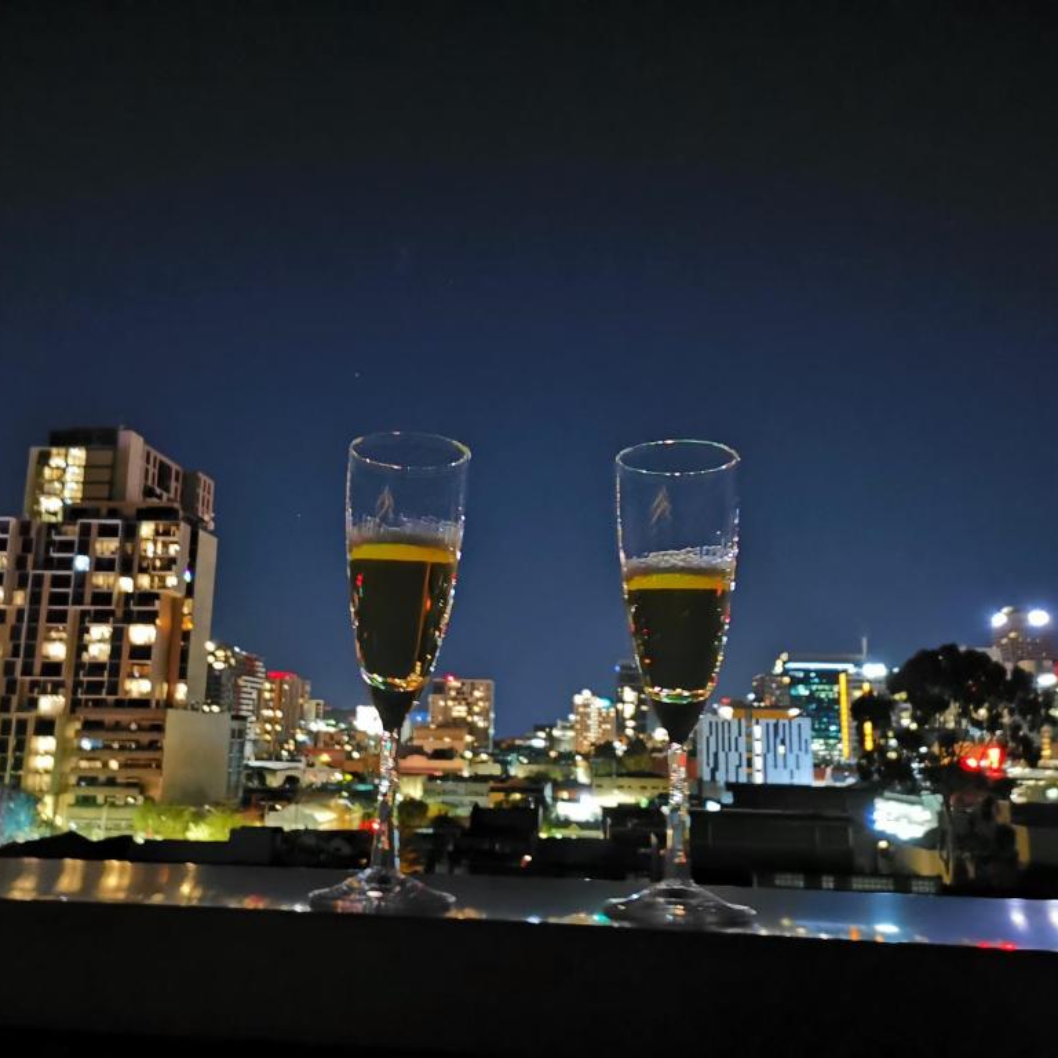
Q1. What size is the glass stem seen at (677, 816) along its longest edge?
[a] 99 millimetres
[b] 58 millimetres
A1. b

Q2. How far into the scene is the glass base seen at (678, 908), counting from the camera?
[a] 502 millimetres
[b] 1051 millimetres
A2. a

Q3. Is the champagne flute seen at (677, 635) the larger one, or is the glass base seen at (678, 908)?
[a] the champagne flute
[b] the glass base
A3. a

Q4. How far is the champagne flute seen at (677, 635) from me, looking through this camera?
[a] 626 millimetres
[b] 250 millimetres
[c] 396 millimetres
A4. a

